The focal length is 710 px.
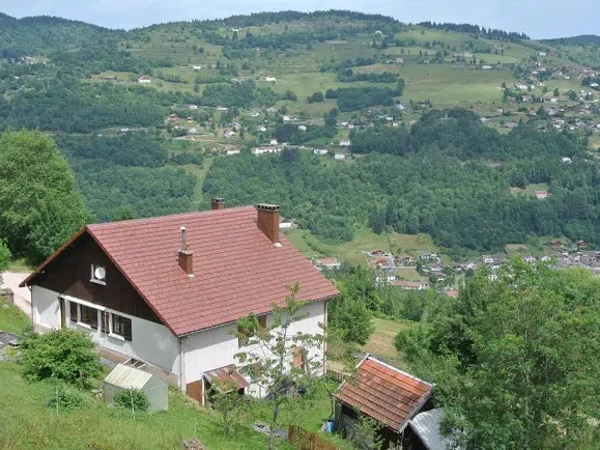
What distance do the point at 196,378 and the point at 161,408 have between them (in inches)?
111

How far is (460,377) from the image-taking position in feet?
50.8

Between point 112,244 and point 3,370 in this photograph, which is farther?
point 112,244

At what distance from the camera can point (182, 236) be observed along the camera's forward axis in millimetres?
21877

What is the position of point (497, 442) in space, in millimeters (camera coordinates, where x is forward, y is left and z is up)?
(14114, -3979, -4365)

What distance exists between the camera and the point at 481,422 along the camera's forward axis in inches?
554

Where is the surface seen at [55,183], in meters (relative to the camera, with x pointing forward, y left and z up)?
(40.81, 14.06, 2.41)

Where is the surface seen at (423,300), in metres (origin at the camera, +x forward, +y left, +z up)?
(67.81, -11.89, -7.25)

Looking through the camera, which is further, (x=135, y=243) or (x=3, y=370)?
(x=135, y=243)

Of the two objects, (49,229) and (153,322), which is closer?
(153,322)

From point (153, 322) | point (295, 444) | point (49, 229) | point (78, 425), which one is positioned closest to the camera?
point (78, 425)

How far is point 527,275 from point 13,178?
31.9m

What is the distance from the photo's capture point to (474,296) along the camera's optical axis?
73.7 ft

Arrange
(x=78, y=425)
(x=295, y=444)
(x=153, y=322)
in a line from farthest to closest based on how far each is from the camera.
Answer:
(x=153, y=322)
(x=295, y=444)
(x=78, y=425)

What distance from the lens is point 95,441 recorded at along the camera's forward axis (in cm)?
1367

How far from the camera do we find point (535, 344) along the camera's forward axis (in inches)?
542

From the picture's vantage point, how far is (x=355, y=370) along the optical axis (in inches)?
772

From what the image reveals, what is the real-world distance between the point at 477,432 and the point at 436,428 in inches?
173

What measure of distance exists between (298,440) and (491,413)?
5.23m

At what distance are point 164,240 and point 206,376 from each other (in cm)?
460

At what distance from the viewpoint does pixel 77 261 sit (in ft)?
76.7

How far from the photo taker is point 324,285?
80.9 feet

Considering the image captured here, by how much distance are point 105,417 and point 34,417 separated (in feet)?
6.09
